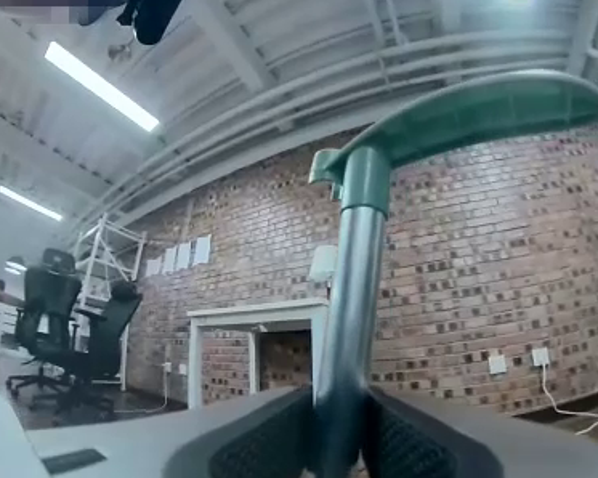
Pixel column 308, row 321 vs pixel column 148, row 268: is the first one nearer the camera? Answer in JSON.
=> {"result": true}
Which object has the greater depth, pixel column 501, row 382 or pixel column 448, row 185? Answer in JSON.
=> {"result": "pixel column 448, row 185"}
What depth would a depth sensor at the camera report for pixel column 222, row 352? [feet] A rough figure will do. Answer in JSON.
=> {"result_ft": 6}
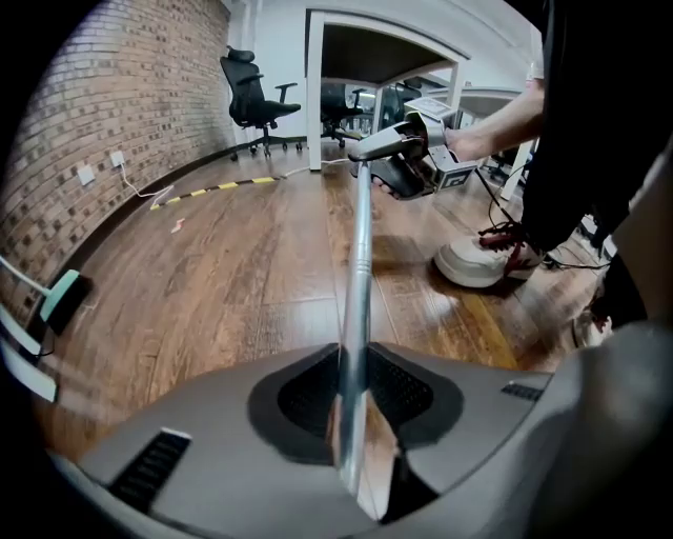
Pixel column 454, row 250 vs pixel column 222, row 143: is the first one nearer the camera? Answer in JSON.
=> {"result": true}
Which object has the greater depth, pixel column 299, row 246 or pixel column 318, row 125? Answer in JSON.
=> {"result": "pixel column 318, row 125"}
What depth would a depth sensor at the camera report for pixel column 324, row 257? [feet] A rough figure will do. Answer in JSON.
=> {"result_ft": 1}
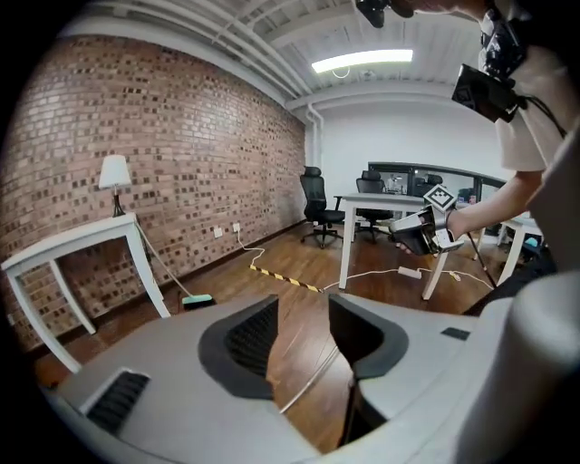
Pixel column 409, row 133 vs pixel column 417, row 221: is the first one nearer the camera? Answer in JSON.
=> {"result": false}
Which object has the greater depth, pixel column 321, row 319 or pixel column 335, row 211? Answer in JSON.
=> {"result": "pixel column 335, row 211"}
What depth would a depth sensor at the camera report for pixel column 229, row 115? [feet] A rough figure will do. Answer in JSON.
=> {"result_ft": 4}
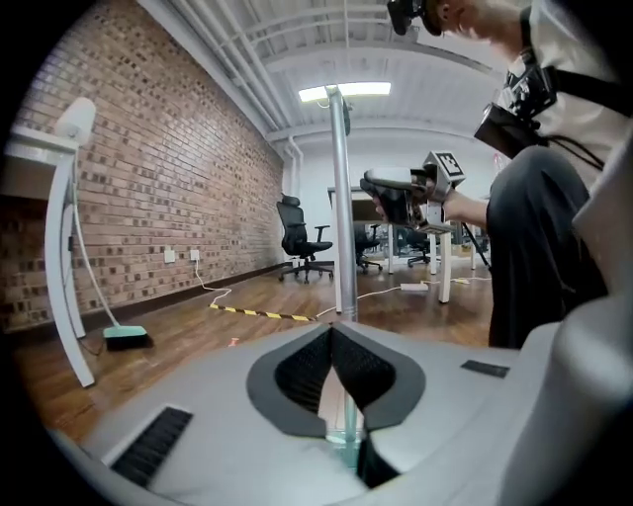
Pixel column 253, row 140 vs pixel column 369, row 149: is the first one nearer the camera? Answer in JSON.
=> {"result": true}
Which object has the greater depth, pixel column 194, row 330 or pixel column 363, row 164? Answer in JSON.
=> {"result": "pixel column 363, row 164"}
What depth would a depth sensor at the camera report for pixel column 389, row 132? [feet] A rough figure will do. Answer in JSON.
=> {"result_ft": 7}
